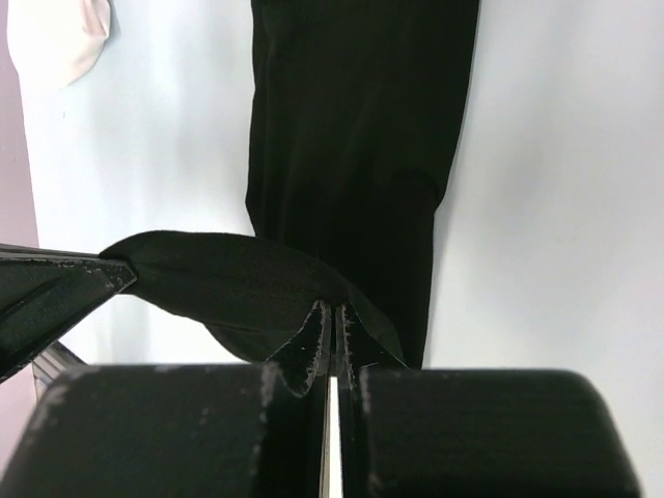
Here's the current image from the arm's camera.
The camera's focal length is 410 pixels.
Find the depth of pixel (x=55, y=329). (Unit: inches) 8.2 in
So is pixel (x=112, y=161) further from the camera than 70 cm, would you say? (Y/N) N
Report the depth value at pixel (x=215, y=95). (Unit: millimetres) 328 mm
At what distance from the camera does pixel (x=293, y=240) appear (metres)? 0.260 m
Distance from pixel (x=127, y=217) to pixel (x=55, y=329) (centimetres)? 26.0 cm
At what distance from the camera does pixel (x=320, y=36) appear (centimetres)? 24.5 cm
